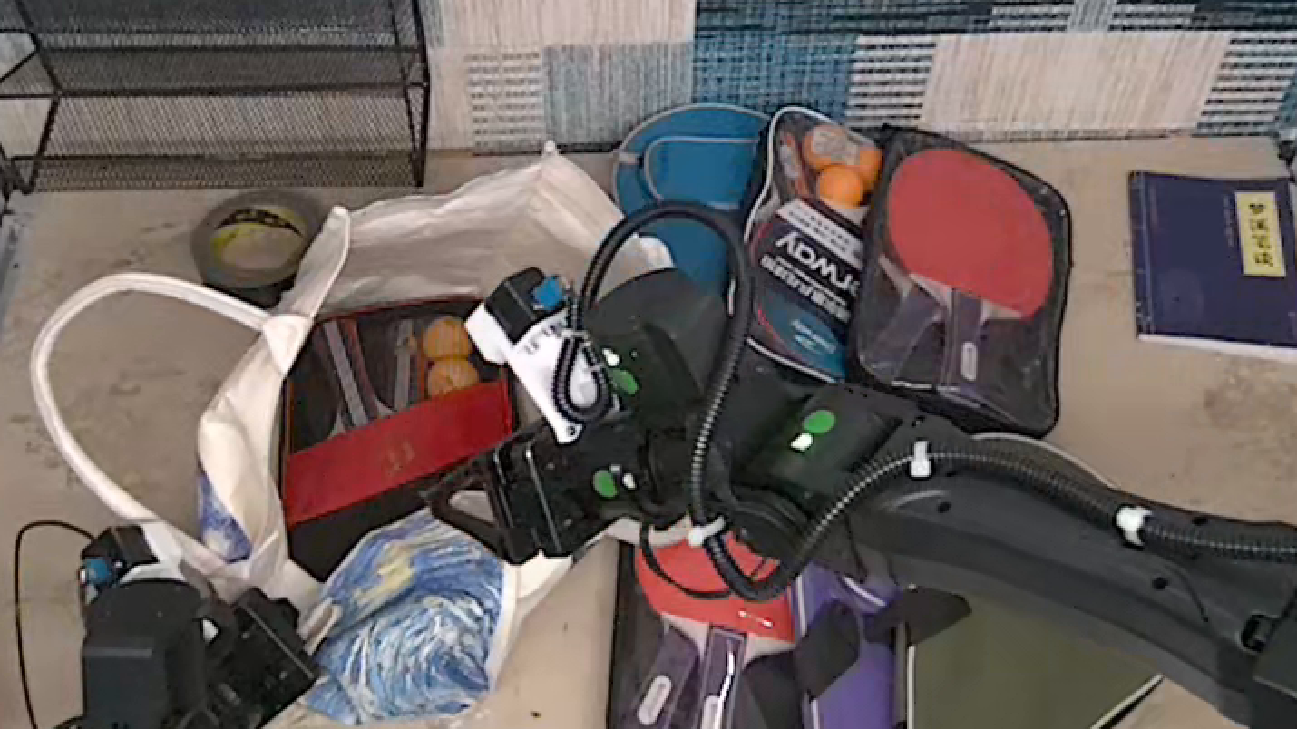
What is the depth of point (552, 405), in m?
0.731
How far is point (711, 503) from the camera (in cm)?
63.9
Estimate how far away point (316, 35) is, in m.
1.169
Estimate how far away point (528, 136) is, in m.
1.254
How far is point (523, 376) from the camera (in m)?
0.740
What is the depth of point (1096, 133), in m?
1.274
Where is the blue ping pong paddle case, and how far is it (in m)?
(692, 174), 1.151 m
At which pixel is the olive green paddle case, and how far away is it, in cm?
(1002, 702), 85.5 cm
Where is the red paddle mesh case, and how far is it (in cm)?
(964, 287), 107.1 cm
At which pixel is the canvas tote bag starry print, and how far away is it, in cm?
(432, 626), 84.4 cm
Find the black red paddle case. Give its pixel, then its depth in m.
(381, 401), 1.029 m
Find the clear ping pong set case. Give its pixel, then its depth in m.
(822, 202), 1.123 m
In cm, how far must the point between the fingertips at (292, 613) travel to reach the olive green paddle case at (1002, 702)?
45.6
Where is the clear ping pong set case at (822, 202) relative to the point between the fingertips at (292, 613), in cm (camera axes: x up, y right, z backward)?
28.5, 38.3, -22.0
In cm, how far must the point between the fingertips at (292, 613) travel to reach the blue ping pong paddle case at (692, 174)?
48.5
